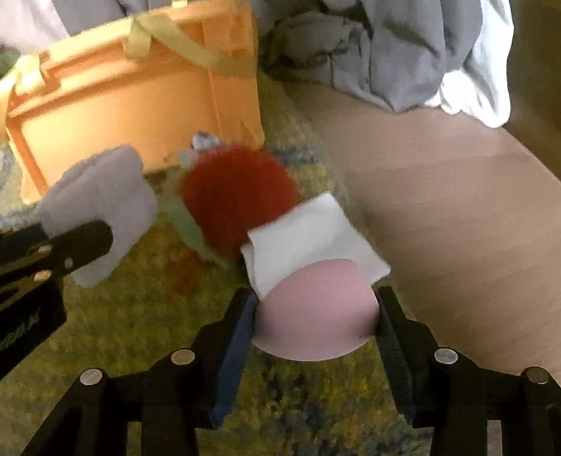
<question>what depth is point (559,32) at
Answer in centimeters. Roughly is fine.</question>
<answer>20 centimeters</answer>
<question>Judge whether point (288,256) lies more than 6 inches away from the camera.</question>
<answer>yes</answer>
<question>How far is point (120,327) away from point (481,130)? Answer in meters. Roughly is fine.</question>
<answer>0.43 meters</answer>
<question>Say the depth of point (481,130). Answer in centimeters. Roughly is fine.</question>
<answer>34 centimeters</answer>
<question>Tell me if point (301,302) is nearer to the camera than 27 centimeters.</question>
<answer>yes</answer>
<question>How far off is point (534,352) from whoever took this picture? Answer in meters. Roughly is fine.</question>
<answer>0.15 meters</answer>
